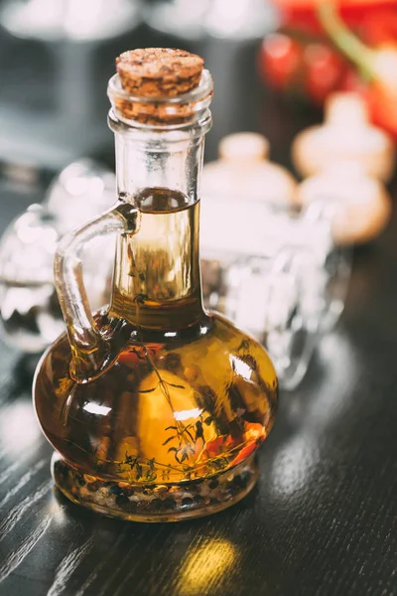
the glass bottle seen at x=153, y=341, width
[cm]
Approx. 7.6 cm
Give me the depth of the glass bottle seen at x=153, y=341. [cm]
Approx. 56.0 cm
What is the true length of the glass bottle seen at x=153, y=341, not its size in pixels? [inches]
Approx. 6.1 in
